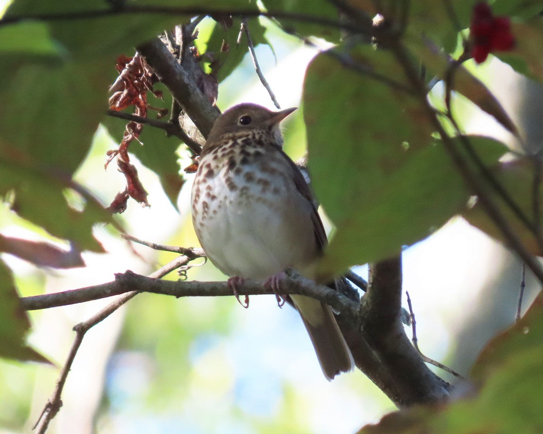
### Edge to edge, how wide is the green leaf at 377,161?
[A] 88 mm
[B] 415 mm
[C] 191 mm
A

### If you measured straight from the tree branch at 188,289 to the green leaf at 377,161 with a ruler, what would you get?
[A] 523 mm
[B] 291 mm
B

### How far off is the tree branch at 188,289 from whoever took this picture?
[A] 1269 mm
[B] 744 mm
B

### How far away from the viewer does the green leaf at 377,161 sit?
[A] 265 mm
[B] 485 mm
B

